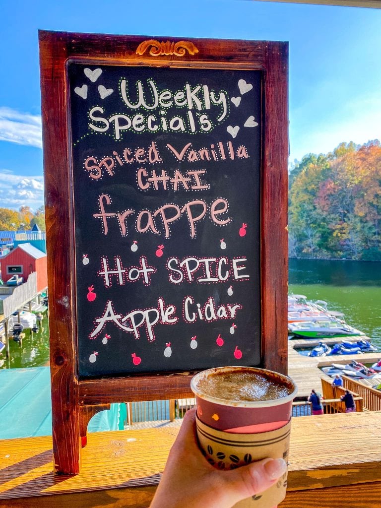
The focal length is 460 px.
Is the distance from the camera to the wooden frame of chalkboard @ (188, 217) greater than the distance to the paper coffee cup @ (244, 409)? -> yes
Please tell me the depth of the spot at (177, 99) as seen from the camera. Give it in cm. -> around 63.7 cm
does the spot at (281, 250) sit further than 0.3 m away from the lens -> yes
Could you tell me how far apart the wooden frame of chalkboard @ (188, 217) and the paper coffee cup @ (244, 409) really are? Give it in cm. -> around 31.2 cm
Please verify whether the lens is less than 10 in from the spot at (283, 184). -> no
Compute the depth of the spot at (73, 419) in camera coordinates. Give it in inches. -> around 24.2 in
